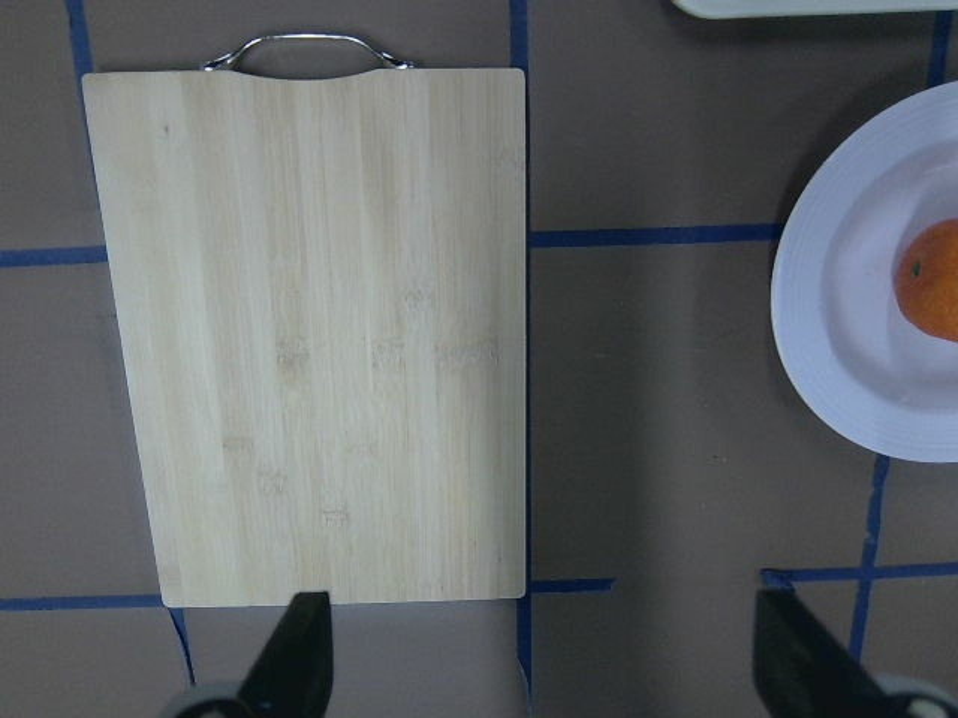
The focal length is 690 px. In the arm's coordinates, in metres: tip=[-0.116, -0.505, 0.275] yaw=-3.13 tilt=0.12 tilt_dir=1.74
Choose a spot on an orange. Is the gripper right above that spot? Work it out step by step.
Orange: pixel (925, 275)
Going straight down, the gripper lands at: (497, 356)
Offset right in the image ≈ 0.251 m
Offset up in the image ≈ 0.044 m
Image right, in the arm's axes = (cos(yaw), sin(yaw)) = (cos(-3.13), sin(-3.13)) = (-1.000, -0.012)
Image up, in the arm's axes = (-sin(yaw), cos(yaw)) = (0.012, -1.000)
Move = offset right × image right + offset up × image up = 0.251 × (-1.000, -0.012) + 0.044 × (0.012, -1.000) = (-0.250, -0.047) m
Goal = tip + move = (-0.116, -0.505) + (-0.250, -0.047) = (-0.366, -0.552) m
Length of the move = √((-0.250)² + (-0.047)²) = 0.254 m
Lined up (within 0.02 m)? 0.254 ≥ 0.02, so no
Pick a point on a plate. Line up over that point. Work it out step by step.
Plate: pixel (879, 380)
Going straight down, the gripper lands at: (497, 356)
Offset right in the image ≈ 0.235 m
Offset up in the image ≈ -0.021 m
Image right, in the arm's axes = (cos(yaw), sin(yaw)) = (cos(-3.13), sin(-3.13)) = (-1.000, -0.012)
Image up, in the arm's axes = (-sin(yaw), cos(yaw)) = (0.012, -1.000)
Move = offset right × image right + offset up × image up = 0.235 × (-1.000, -0.012) + (-0.021) × (0.012, -1.000) = (-0.235, 0.018) m
Goal = tip + move = (-0.116, -0.505) + (-0.235, 0.018) = (-0.351, -0.487) m
Length of the move = √((-0.235)² + 0.018²) = 0.236 m
Lined up before moving (within 0.02 m)? 0.236 ≥ 0.02, so no
